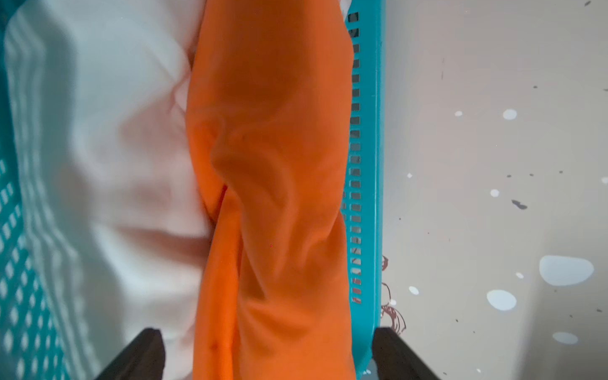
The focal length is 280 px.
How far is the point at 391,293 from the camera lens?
1.233 feet

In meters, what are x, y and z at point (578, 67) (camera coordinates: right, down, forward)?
(0.180, -0.077, 0.207)

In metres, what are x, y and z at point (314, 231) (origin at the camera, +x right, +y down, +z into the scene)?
(0.004, 0.019, 0.145)

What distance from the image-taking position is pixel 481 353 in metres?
0.343

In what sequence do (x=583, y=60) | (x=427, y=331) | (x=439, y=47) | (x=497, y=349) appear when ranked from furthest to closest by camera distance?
(x=427, y=331), (x=497, y=349), (x=439, y=47), (x=583, y=60)

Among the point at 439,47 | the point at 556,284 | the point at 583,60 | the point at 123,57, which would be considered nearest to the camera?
the point at 123,57

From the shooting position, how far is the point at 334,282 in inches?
6.00

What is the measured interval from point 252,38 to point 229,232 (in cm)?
8.9

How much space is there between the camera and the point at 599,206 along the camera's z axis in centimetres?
23.3

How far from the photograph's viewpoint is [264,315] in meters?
0.134

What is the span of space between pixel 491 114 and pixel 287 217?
20.2 cm

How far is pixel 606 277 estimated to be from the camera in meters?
0.251

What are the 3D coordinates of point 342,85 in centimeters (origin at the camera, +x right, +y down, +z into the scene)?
(1.9, -5.1, 15.0)

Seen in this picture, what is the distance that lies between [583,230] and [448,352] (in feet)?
0.663

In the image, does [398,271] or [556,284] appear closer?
[556,284]

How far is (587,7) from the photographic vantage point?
0.193 meters

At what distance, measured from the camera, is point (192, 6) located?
0.413ft

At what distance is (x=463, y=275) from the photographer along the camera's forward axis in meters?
0.315

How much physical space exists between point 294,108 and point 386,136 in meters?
0.187

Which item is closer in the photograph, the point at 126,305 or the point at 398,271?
the point at 126,305

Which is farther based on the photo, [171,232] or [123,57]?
[171,232]

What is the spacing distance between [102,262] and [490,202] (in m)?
0.298

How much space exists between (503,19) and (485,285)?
0.225 metres
